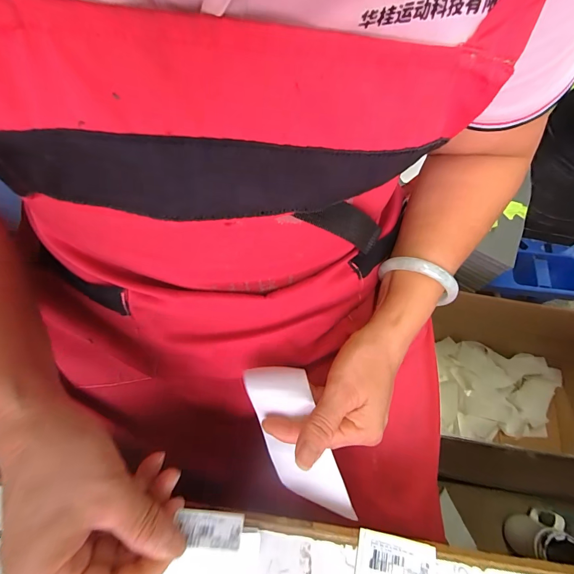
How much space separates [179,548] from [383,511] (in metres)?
0.189

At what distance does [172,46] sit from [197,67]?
0.038 ft

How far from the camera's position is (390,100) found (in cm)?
16.6

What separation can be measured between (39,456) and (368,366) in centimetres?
20.8

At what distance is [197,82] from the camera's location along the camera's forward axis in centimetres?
14.3

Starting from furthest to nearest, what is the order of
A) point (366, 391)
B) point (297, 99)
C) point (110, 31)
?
1. point (366, 391)
2. point (297, 99)
3. point (110, 31)

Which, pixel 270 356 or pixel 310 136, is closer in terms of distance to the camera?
pixel 310 136

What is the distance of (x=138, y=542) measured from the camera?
0.187m

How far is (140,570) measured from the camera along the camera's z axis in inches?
7.50

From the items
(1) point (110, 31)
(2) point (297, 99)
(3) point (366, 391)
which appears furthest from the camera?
(3) point (366, 391)

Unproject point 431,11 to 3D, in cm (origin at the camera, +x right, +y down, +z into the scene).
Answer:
(6.5, -12.3, 14.5)

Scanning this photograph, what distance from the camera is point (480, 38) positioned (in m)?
0.152

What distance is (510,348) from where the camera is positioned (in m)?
0.980

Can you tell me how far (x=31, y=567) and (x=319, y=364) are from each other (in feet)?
0.737

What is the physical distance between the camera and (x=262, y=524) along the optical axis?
0.251m

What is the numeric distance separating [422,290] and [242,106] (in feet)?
0.648

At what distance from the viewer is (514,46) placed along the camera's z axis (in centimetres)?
16.0

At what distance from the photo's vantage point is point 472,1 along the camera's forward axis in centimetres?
14.6

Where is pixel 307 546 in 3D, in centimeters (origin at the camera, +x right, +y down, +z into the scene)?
(1.6, 19.6, 24.4)

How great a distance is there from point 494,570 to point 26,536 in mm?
301

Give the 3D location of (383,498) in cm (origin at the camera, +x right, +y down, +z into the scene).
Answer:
(9.0, 19.7, 30.2)

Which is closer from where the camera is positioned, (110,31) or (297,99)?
(110,31)
